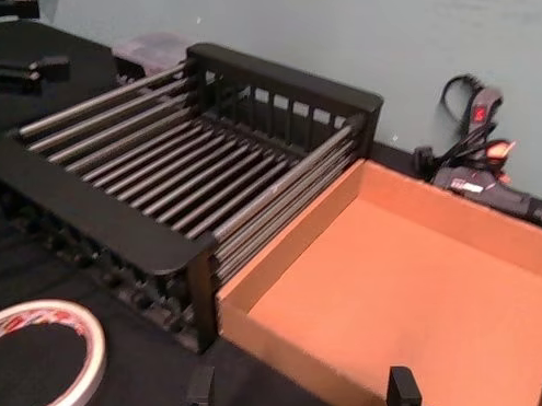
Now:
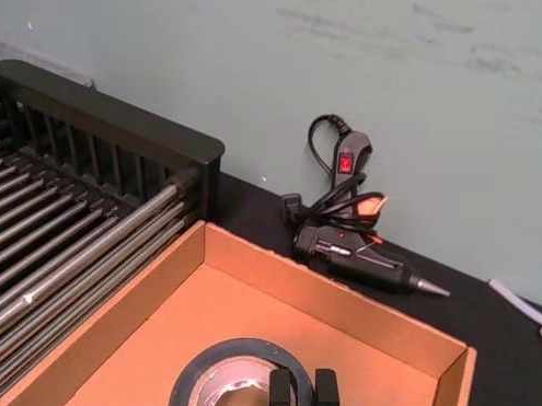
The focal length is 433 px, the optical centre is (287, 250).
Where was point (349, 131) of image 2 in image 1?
[482, 88]
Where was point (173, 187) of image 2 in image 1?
[348, 127]
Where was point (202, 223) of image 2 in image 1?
[362, 161]
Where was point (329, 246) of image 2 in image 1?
[463, 183]
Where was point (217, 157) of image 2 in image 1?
[379, 106]
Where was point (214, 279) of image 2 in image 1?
[367, 210]
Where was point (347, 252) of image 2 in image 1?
[479, 188]
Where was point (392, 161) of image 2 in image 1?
[519, 112]
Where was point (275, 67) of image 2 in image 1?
[417, 37]
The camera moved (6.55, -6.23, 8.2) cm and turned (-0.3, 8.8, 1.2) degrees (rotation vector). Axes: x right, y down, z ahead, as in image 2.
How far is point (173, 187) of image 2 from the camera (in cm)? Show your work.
In image 1: (348, 127)
Lens distortion: small
With the camera's turn undone = (348, 127) rotated by (0.3, -8.8, -1.2) degrees = (279, 125)
Parallax in x = 279 - 173 = 106 px
Pixels from centre = 279 - 287 = -8 px
Depth = (focal length · move right - pixels from centre · move ahead) / parallax = (433 · 6.55 - (-8) · 8.2) / 106 = (2836.15 - (-65.6)) / 106 = 2901.75 / 106 = 27.4 cm
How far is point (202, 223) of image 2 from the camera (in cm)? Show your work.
In image 1: (362, 161)
Lens distortion: small
With the camera's turn undone = (362, 161) rotated by (0.3, -8.8, -1.2) degrees = (293, 159)
Parallax in x = 293 - 202 = 91 px
Pixels from centre = 293 - 287 = 6 px
Depth = (focal length · move right - pixels from centre · move ahead) / parallax = (433 · 6.55 - 6 · 8.2) / 91 = (2836.15 - 49.2) / 91 = 2786.95 / 91 = 30.6 cm
